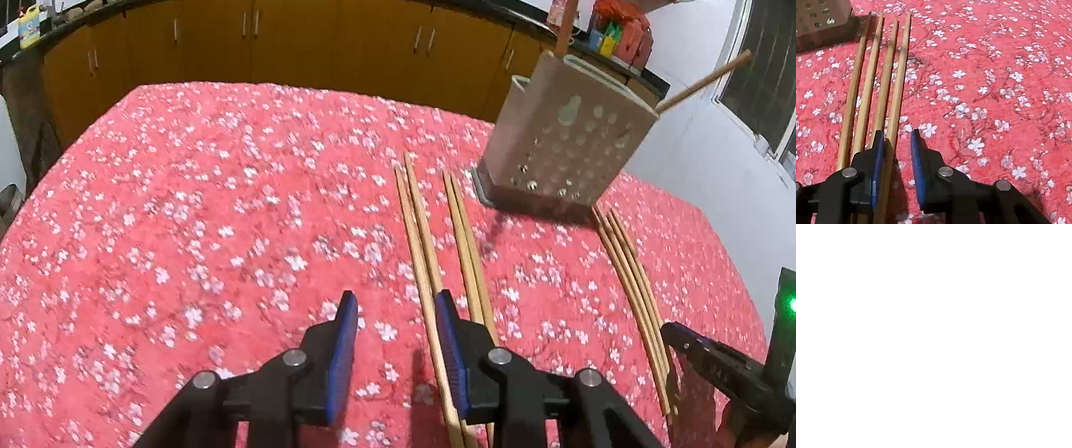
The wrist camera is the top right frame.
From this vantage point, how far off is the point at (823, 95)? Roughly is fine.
around 16 cm
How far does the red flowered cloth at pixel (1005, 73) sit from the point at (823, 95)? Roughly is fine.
around 17 cm
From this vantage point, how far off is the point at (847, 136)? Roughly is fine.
around 13 cm
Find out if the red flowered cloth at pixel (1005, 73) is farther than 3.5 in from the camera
yes
